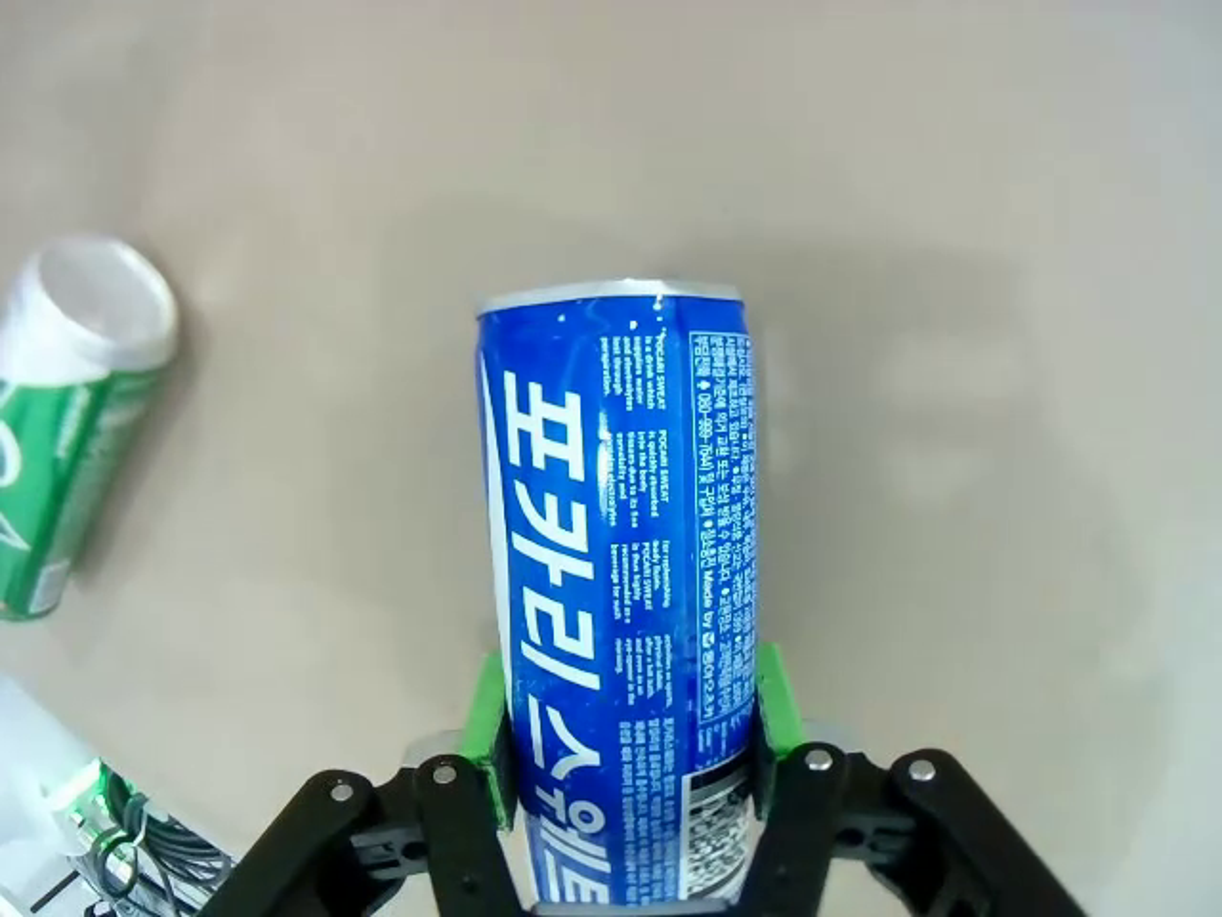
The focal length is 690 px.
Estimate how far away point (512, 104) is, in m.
0.14
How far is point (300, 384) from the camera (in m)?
0.17
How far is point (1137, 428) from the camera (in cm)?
13.1
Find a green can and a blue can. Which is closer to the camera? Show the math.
Green can: at (75, 430), depth: about 14.6 cm
Blue can: at (621, 595), depth: about 10.1 cm
Depths: 10.1 < 14.6
Closer: blue can
